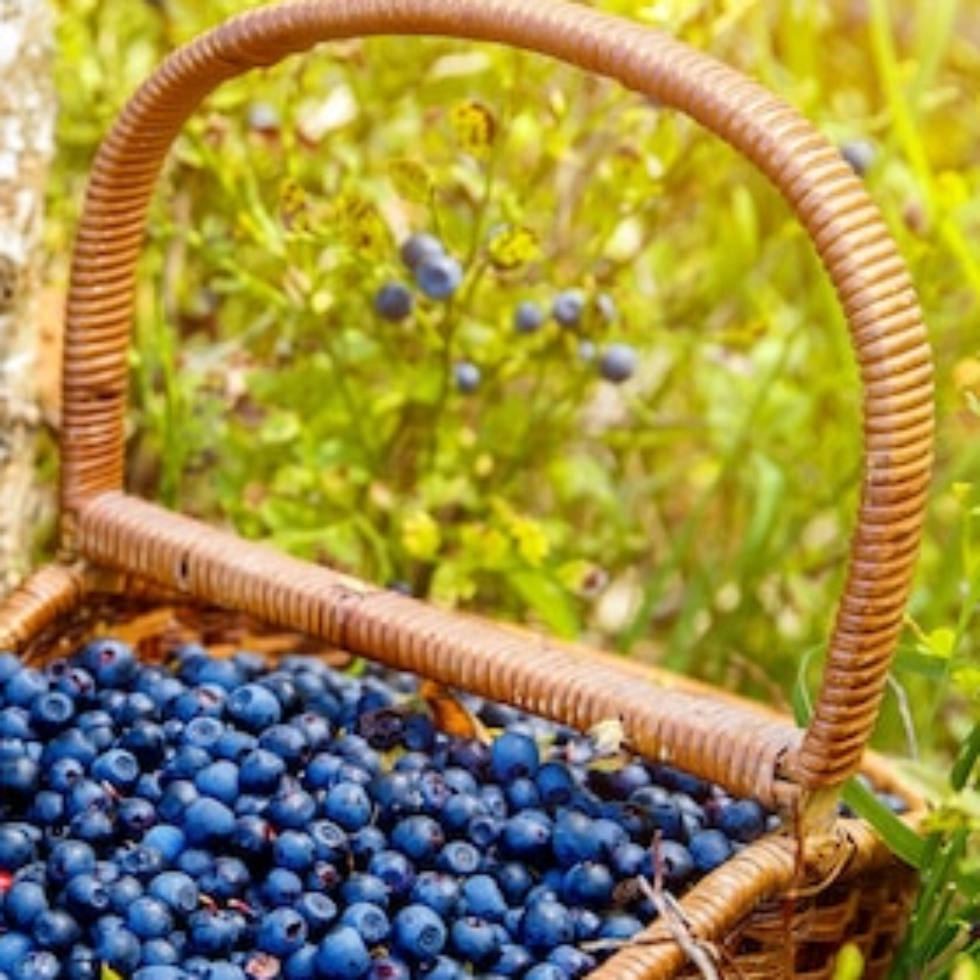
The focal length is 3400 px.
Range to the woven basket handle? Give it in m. 0.62 m
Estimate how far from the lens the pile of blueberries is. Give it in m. 0.64 m
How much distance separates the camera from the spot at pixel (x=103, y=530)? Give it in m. 0.71 m
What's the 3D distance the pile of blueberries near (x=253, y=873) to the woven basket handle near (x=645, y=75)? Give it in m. 0.16 m
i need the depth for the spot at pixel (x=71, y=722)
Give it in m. 0.67 m
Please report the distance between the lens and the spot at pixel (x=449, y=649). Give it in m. 0.67 m
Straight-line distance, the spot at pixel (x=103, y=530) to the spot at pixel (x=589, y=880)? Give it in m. 0.14 m
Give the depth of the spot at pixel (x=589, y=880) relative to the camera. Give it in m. 0.63 m
